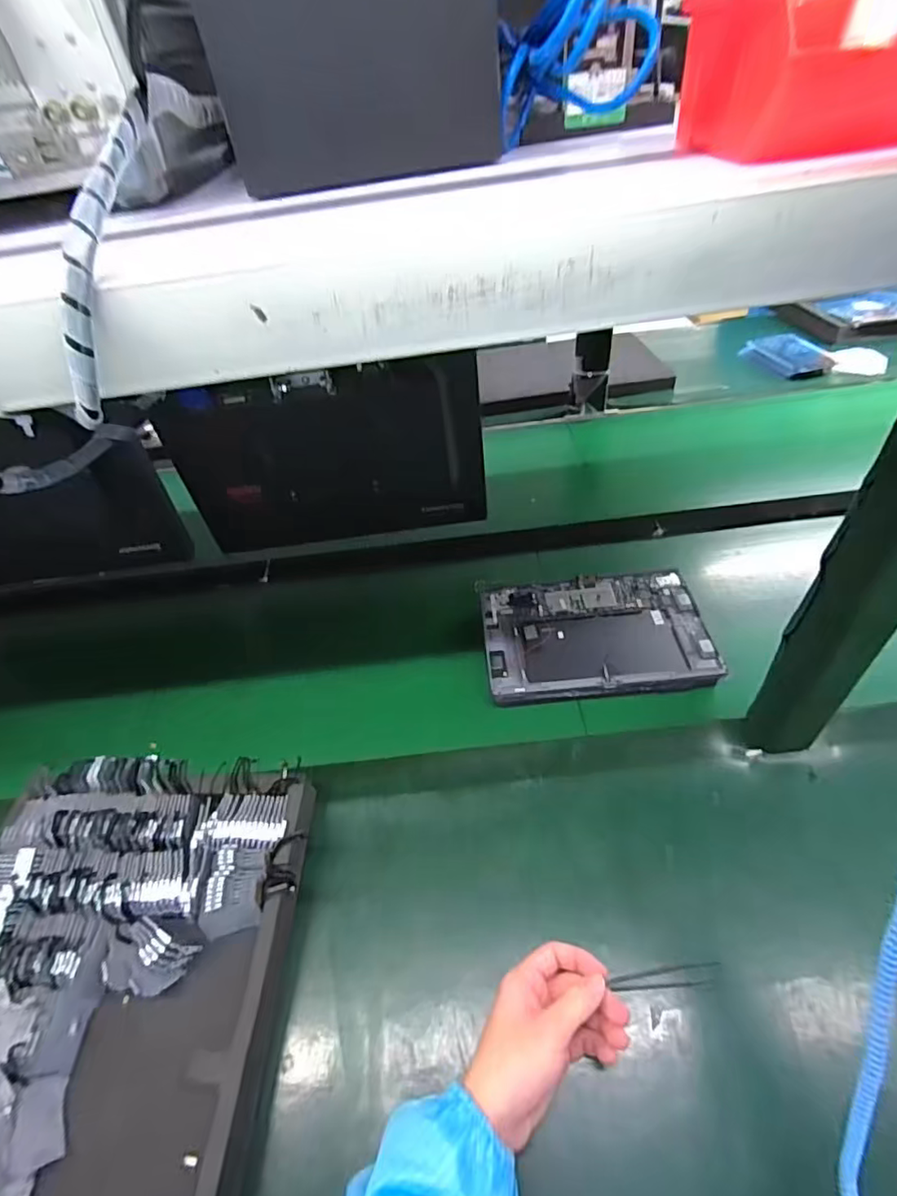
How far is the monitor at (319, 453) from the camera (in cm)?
66.9
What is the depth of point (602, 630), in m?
0.643
